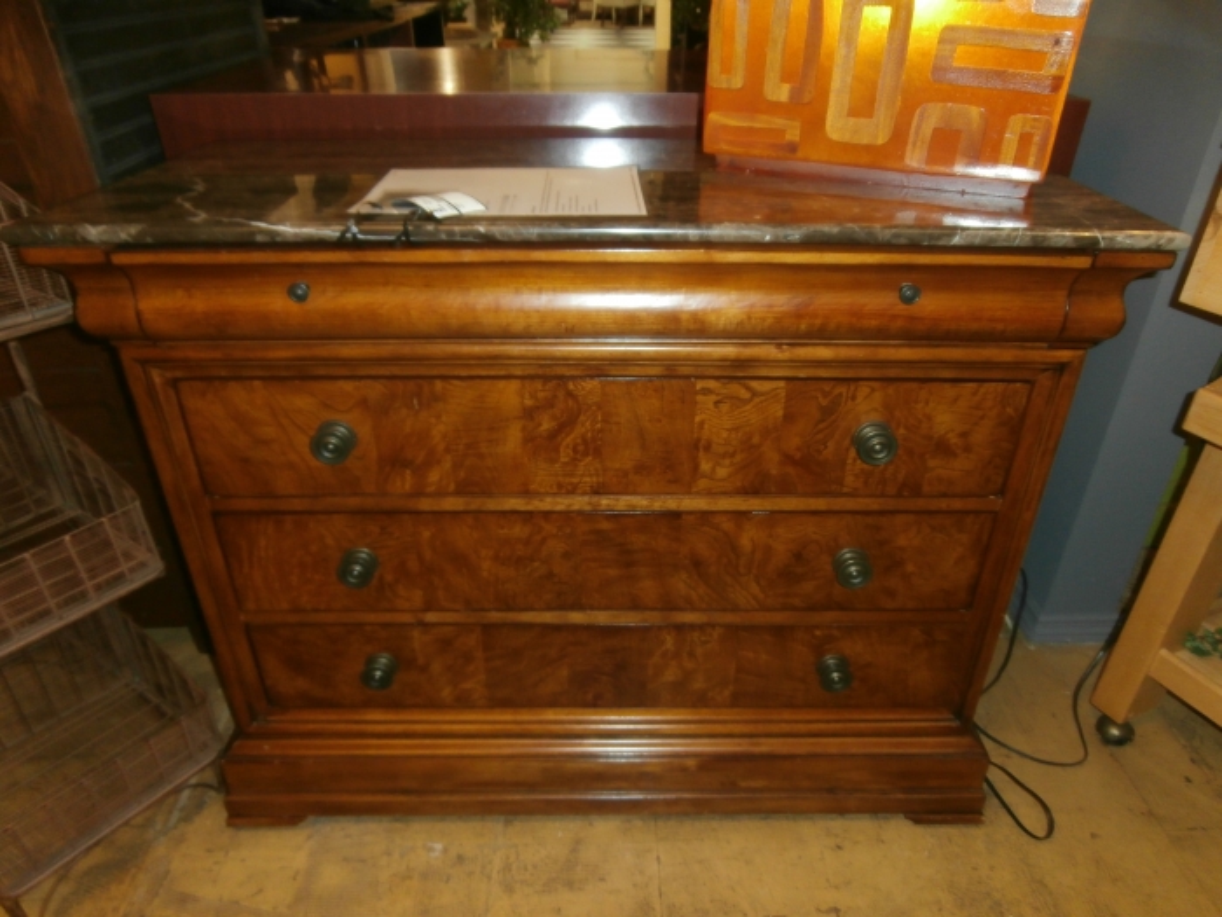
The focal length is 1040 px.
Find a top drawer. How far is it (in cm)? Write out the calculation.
Location: (604, 301)
Opposite edges: (137, 301), (1065, 294)
Span in the image = √((1065 − 137)² + (301 − 294)²) = 928 px
True span ≈ 92.7 cm
Distance = focal length × true span ÷ span in the image = 1040 × 92.7 ÷ 928 = 103.9 cm
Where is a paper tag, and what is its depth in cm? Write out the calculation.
Location: (440, 205)
Opposite edges: (390, 203), (486, 208)
Span in the image = √((486 − 390)² + (208 − 203)²) = 96 px
True span ≈ 9.5 cm
Distance = focal length × true span ÷ span in the image = 1040 × 9.5 ÷ 96 = 102.9 cm
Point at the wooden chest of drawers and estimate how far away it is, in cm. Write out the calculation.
Location: (603, 507)
Opposite edges: (175, 507), (1030, 507)
Span in the image = 1030 − 175 = 855 px
True span ≈ 95.5 cm
Distance = focal length × true span ÷ span in the image = 1040 × 95.5 ÷ 855 = 116.2 cm
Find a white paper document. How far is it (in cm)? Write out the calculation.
Location: (507, 191)
Opposite edges: (350, 212), (639, 191)
Span in the image = √((639 − 350)² + (212 − 191)²) = 290 px
True span ≈ 30.8 cm
Distance = focal length × true span ÷ span in the image = 1040 × 30.8 ÷ 290 = 110.5 cm
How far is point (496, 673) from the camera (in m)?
1.287
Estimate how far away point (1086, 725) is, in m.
1.520
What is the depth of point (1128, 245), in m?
0.992
